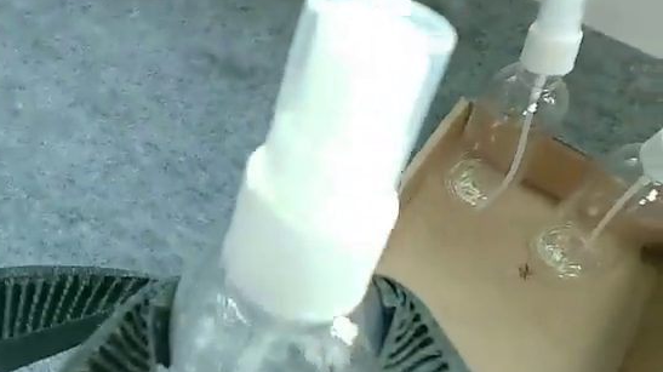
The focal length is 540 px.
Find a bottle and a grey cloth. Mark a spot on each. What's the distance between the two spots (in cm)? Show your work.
Bottle: at (524, 104), depth: about 26.2 cm
Grey cloth: at (87, 47), depth: about 39.4 cm
Offset in the image plane: about 26.4 cm
Depth offset = 39.4 - 26.2 = 13.2 cm
Straight-line distance = sqrt(offset in the image plane^2 + depth offset^2) = sqrt(26.4^2 + 13.2^2) = 29.5 cm
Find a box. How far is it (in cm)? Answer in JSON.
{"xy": [564, 354], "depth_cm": 28.9}
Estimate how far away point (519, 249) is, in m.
0.318
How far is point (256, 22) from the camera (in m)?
0.408
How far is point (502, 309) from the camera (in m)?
0.301
